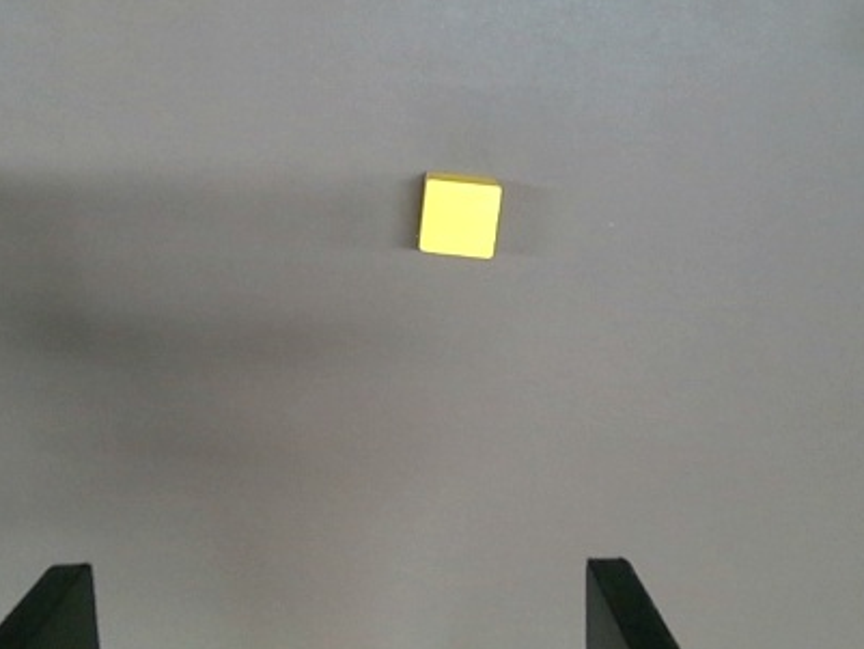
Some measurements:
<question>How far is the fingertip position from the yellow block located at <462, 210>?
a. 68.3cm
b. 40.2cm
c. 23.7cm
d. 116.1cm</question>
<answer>b. 40.2cm</answer>
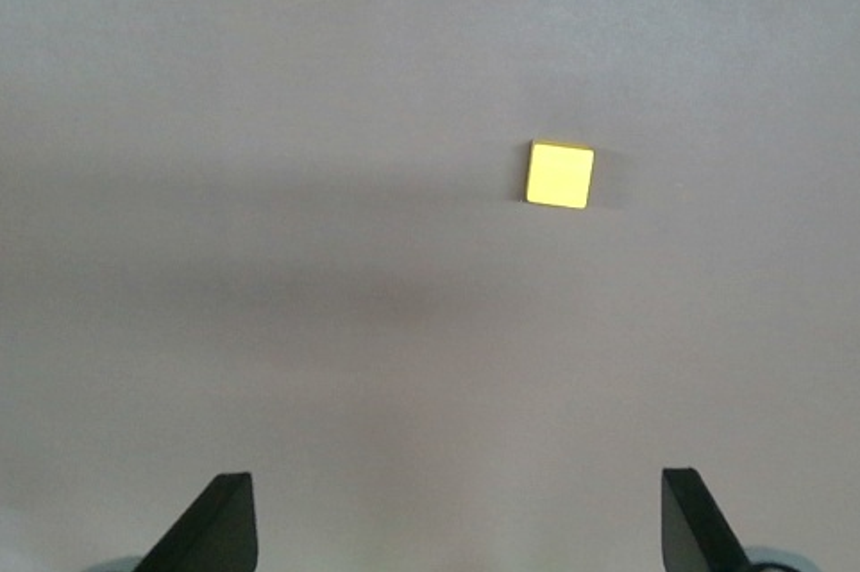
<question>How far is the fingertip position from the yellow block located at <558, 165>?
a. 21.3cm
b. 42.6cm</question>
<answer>b. 42.6cm</answer>
